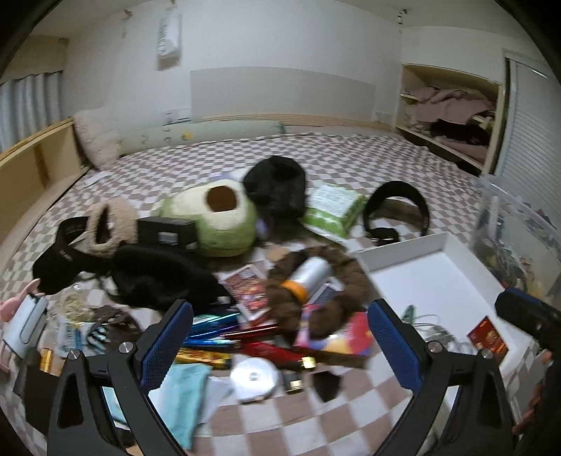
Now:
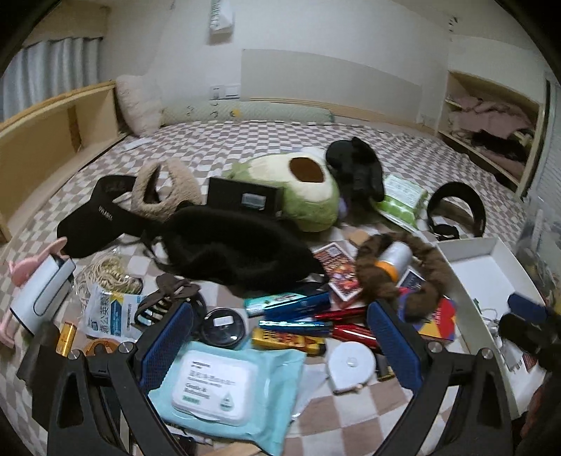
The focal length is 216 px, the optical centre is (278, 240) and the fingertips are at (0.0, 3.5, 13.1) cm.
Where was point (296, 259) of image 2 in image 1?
[203, 286]
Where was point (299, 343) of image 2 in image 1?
[207, 358]
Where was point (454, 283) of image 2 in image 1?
[371, 295]
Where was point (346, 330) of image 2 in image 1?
[253, 347]
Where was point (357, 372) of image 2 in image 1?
[258, 385]
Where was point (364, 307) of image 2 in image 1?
[275, 324]
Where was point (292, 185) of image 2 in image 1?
[205, 217]
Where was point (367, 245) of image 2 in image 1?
[279, 264]
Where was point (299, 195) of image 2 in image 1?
[211, 225]
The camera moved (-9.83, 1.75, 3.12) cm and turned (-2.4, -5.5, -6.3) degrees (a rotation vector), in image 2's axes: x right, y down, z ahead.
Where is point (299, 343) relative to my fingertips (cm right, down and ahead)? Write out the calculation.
In image 1: (207, 358)
Lens distortion: too large to triangulate
Depth by eye ≈ 20.0 cm
Right of the camera ≈ 2.1 cm
Down from the camera ≈ 10.4 cm
Offset = (right, down, depth) − fingertips = (2.1, 10.4, 20.0) − (0.0, 3.5, 13.1) = (2.1, 6.9, 6.9) cm
Would closing now pinch that exact spot? no
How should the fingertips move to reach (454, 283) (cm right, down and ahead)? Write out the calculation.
In image 1: (371, 295)
Lens distortion: too large to triangulate
Depth by eye ≈ 22.4 cm
Right of the camera ≈ 24.8 cm
Down from the camera ≈ 6.0 cm
Offset = (right, down, depth) − fingertips = (24.8, 6.0, 22.4) − (0.0, 3.5, 13.1) = (24.8, 2.5, 9.3) cm
Would closing now pinch that exact spot? no
